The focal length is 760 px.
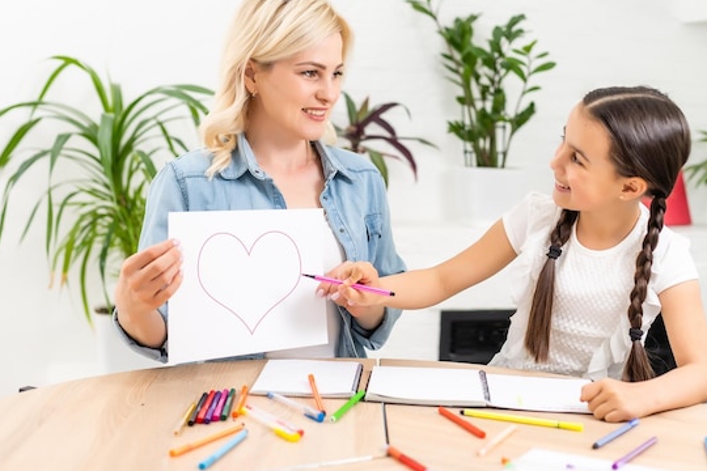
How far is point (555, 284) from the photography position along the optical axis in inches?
58.7

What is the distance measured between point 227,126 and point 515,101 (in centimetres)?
155

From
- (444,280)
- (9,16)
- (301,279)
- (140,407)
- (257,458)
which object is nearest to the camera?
(257,458)

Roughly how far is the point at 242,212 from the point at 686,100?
2287mm

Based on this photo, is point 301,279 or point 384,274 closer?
point 301,279

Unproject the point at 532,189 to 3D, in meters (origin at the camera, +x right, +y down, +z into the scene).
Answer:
(0.68, -0.18, 2.86)

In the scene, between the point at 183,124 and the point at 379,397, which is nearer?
the point at 379,397

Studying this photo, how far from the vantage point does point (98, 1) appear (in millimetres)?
2476

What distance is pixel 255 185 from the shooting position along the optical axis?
5.00 ft

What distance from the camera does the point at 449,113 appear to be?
276 centimetres

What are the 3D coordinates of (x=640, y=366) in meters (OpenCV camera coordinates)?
(0.51, 0.23, 1.33)

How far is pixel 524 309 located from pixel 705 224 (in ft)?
5.91

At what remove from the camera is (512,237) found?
158cm

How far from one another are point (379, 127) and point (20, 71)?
3.90 feet

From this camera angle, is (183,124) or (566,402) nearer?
(566,402)

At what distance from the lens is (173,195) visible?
146 cm

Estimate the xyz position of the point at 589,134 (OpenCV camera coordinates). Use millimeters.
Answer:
(428, -184, 1367)

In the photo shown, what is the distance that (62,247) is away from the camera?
2410 millimetres

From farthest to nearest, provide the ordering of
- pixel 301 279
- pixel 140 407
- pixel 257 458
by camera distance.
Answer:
pixel 301 279, pixel 140 407, pixel 257 458

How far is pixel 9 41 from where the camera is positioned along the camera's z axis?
8.01 feet

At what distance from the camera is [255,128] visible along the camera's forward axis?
5.17ft

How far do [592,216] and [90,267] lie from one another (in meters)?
1.75

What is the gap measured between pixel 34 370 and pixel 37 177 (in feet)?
2.15
